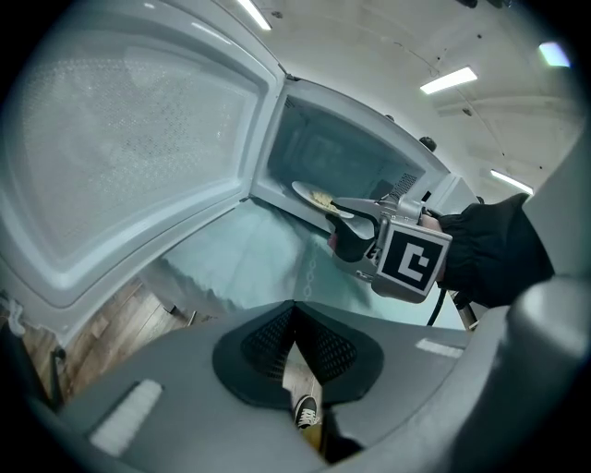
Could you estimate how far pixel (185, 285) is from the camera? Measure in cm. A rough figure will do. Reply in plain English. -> Measured from the camera, pixel (185, 285) is 14 centimetres away.
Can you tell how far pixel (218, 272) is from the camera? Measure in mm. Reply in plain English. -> The range from the camera to pixel (218, 272) is 159 millimetres.
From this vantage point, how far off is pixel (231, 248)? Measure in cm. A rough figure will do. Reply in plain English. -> Pixel (231, 248) appears at a camera distance of 19 centimetres.
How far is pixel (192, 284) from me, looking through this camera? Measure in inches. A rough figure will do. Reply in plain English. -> Pixel (192, 284) has a depth from the camera of 5 inches.
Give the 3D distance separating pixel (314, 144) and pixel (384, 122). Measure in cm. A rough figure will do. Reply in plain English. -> The vector from pixel (314, 144) to pixel (384, 122) has a length of 30 centimetres.
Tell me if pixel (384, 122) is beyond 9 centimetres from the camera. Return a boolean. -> True
